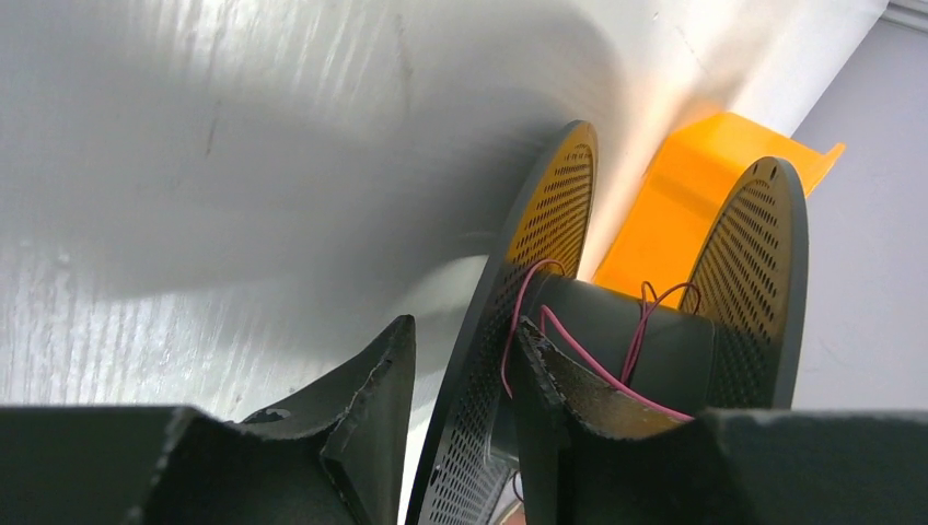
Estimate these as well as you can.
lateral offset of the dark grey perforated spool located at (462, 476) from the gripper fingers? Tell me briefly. 0.1 cm to the left or so.
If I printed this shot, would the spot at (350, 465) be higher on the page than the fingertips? No.
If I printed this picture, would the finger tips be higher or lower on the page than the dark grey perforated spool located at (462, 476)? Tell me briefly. In the picture, the finger tips appear higher than the dark grey perforated spool located at (462, 476).
